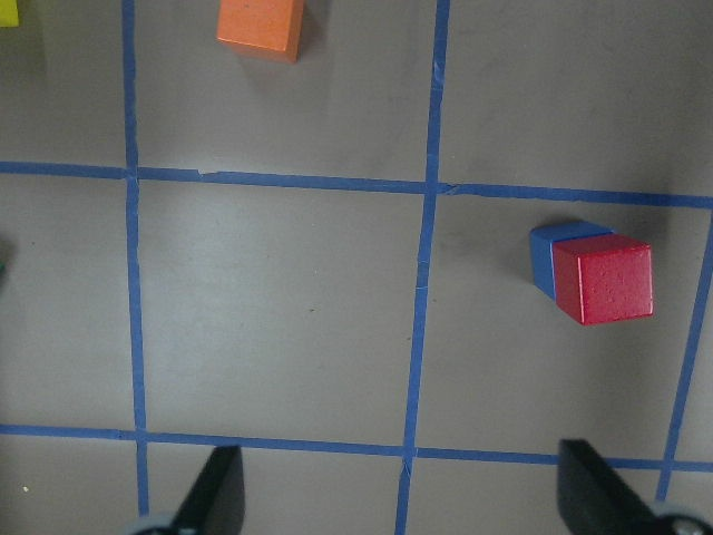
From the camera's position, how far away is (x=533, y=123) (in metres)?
0.413

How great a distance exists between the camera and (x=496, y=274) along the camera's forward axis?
43.9 centimetres

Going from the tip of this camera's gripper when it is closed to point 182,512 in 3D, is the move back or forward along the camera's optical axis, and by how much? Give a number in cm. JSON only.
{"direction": "back", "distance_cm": 4.8}

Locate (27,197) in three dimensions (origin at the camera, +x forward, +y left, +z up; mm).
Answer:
(432, 277, 58)

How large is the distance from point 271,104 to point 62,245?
215mm

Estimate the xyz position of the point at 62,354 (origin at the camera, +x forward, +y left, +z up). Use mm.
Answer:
(460, 263, -78)

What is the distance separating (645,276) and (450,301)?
153 mm

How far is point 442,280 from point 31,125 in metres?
0.361

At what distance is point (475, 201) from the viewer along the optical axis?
0.426m

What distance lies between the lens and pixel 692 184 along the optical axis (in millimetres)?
421

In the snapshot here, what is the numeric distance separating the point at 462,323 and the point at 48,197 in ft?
1.199

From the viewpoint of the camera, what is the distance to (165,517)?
1.621 ft

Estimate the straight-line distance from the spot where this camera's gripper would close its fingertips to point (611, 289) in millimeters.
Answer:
244

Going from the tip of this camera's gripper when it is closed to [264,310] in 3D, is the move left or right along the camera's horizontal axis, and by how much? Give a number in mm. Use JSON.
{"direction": "left", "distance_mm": 93}

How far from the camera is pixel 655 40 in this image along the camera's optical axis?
0.398 metres

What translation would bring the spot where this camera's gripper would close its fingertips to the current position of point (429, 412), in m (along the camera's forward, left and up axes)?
(0.307, -0.052, -0.073)

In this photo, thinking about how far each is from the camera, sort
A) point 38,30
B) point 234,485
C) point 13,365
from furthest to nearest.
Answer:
point 13,365 > point 38,30 > point 234,485

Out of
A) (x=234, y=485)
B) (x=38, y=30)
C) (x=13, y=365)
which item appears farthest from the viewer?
(x=13, y=365)

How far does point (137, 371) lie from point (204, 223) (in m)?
0.150

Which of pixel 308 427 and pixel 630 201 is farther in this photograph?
pixel 308 427

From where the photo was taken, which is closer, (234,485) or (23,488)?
(234,485)

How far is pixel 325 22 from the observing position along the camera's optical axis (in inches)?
15.73

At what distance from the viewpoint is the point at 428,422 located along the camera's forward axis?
469 millimetres

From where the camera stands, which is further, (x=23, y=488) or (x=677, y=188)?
(x=23, y=488)

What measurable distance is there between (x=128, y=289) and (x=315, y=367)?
175 mm

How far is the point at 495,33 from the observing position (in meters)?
0.399

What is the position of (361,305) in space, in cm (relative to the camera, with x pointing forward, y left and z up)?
(44.7, -0.2, -3.3)
